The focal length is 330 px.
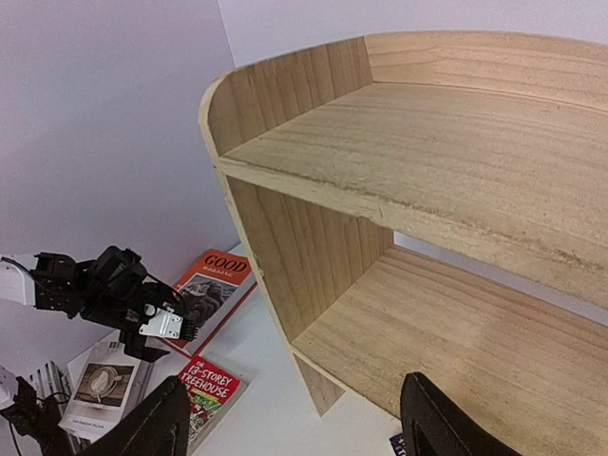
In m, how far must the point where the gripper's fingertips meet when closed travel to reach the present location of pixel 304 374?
0.310

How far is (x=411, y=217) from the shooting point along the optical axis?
0.121m

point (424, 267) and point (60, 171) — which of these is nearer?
point (424, 267)

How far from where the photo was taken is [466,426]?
0.060 metres

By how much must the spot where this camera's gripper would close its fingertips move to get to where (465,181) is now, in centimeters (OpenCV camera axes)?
(7.2, -7.2, 3.3)

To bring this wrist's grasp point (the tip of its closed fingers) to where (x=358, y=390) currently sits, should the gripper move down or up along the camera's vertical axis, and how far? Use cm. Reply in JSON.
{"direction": "down", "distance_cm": 9.7}

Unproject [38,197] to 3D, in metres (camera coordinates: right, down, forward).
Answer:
(-0.513, -0.062, 0.505)

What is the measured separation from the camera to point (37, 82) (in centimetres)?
43.7

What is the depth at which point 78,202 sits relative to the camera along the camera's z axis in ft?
1.872

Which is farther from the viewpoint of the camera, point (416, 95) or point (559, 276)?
point (416, 95)

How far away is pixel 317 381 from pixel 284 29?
615mm

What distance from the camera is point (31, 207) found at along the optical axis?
1.641 feet

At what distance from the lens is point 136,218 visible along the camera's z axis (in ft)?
2.212

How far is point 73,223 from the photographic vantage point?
1.882 ft

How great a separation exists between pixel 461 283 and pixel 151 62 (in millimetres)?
694

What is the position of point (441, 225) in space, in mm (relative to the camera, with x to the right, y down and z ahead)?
(53, -1, 112)

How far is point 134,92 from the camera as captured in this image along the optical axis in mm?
584

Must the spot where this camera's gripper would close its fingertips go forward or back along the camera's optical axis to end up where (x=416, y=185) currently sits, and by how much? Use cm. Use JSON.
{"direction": "forward", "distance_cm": 3.9}

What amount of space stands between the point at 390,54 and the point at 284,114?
0.129m

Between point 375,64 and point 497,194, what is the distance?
231 mm

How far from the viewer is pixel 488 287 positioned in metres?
0.327

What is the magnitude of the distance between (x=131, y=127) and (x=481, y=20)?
65.7cm

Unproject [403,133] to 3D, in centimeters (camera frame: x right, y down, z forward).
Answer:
(6.3, -5.6, 18.1)

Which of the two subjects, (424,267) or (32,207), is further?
(32,207)

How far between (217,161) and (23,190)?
54.4 centimetres

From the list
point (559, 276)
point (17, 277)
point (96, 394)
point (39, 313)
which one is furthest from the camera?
point (39, 313)

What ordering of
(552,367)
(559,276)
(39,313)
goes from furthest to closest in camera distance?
(39,313)
(552,367)
(559,276)
